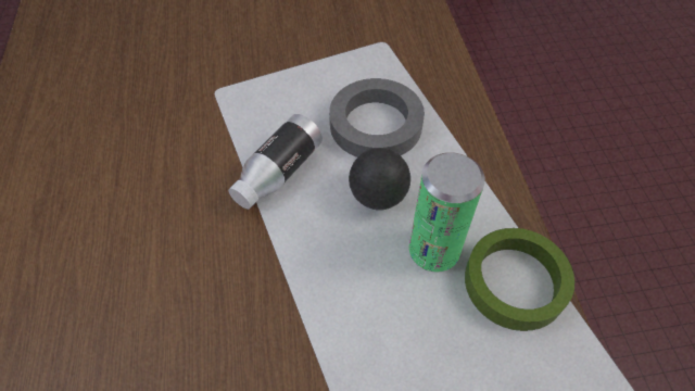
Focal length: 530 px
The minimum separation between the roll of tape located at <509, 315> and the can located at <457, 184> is 0.9 cm.
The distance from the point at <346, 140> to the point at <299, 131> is 5.9 cm.
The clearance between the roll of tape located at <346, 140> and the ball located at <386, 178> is 1.9 cm.
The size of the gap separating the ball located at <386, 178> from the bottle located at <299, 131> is 5.7 cm.
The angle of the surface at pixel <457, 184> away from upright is 90 deg.
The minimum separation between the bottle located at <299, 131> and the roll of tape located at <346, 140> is 2.0 cm.
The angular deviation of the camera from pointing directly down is 35 deg.
